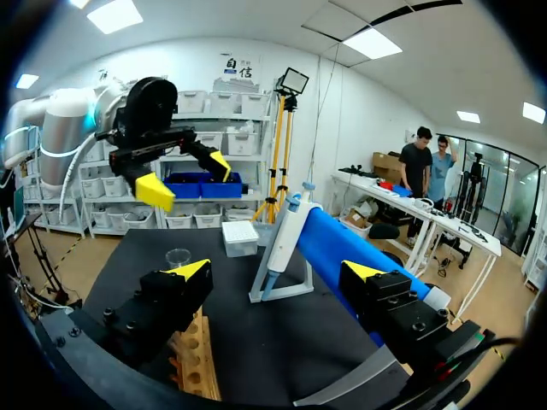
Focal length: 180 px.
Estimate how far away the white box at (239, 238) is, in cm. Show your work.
Real span ≈ 10.7 cm
Endpoints: (224, 240), (258, 236)
Apparent span = √((258 − 224)² + (240 − 236)²) = 34 px
Depth = focal length × real span / apparent span = 180 × 10.7 / 34 = 56.6 cm
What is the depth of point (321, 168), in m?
2.68
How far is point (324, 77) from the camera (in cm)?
223.5
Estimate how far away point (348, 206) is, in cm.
300.9
